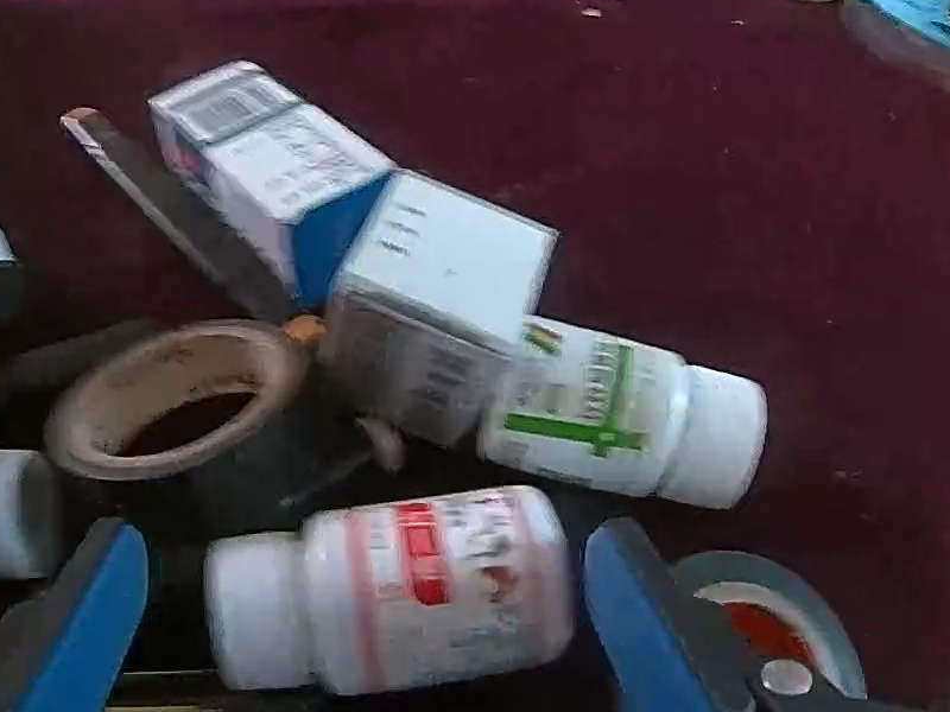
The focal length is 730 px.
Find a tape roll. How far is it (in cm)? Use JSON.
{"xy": [235, 437], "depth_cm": 13.4}
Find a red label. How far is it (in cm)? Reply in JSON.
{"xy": [426, 571], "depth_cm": 11.6}
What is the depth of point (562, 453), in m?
0.14
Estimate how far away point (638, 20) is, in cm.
30.2
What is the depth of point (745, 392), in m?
0.14
